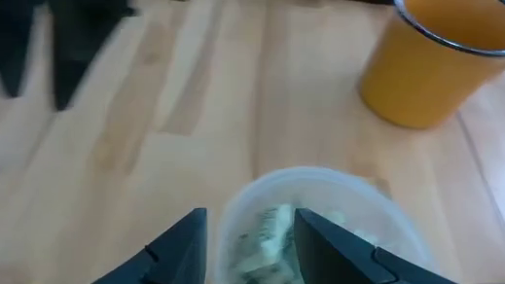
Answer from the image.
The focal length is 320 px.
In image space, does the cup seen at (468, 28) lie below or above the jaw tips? Above.
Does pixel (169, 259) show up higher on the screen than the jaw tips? No.
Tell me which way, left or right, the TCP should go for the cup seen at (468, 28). Right.
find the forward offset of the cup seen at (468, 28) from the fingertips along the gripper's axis Approx. 8.7 inches.
